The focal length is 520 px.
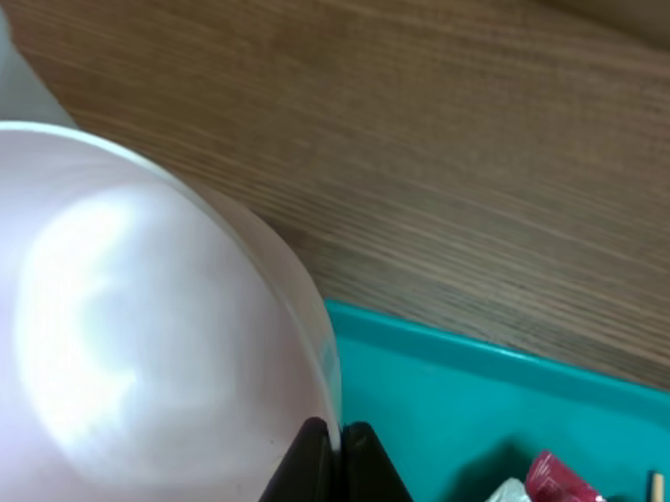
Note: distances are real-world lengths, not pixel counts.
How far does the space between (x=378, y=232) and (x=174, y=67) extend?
13.3 centimetres

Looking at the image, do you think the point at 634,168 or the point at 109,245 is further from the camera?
the point at 634,168

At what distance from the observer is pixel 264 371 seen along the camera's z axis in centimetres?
14.0

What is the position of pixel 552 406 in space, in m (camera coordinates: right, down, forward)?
(0.098, 0.070, 0.229)

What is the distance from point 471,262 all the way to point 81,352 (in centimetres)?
17.2

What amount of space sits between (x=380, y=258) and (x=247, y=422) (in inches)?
4.74

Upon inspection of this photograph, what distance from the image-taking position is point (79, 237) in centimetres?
13.9

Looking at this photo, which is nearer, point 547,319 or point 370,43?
point 547,319

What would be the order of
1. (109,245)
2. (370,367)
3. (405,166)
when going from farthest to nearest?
(405,166), (370,367), (109,245)

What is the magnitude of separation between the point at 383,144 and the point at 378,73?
0.126 feet

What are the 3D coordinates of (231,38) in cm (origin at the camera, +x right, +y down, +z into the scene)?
(-5.3, -10.9, 26.5)

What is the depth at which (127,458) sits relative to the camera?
14.3 centimetres

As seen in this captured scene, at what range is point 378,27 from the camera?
26.8 cm

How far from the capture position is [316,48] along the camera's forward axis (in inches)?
10.43

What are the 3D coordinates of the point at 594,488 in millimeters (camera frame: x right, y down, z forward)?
(115, 105, 222)

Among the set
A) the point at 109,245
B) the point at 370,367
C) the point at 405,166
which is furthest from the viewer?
the point at 405,166

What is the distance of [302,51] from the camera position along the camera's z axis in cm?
26.4

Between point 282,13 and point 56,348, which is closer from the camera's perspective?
point 56,348

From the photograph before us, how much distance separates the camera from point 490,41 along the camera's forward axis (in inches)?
10.56

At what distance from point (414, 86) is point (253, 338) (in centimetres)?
17.5

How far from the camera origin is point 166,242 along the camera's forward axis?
0.453ft

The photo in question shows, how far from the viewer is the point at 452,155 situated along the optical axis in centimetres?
25.6

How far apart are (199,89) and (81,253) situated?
144 millimetres
